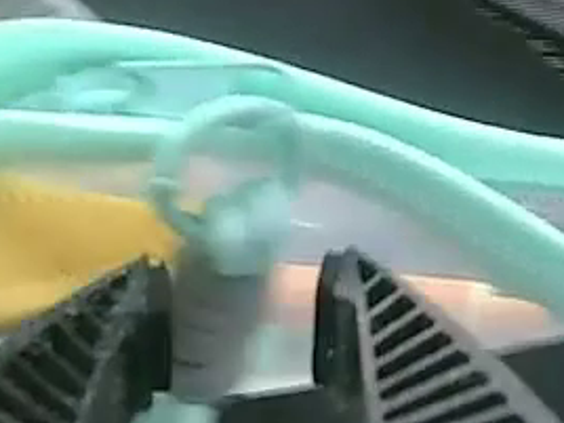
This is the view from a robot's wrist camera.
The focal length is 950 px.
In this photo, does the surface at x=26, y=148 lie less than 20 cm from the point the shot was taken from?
Yes.
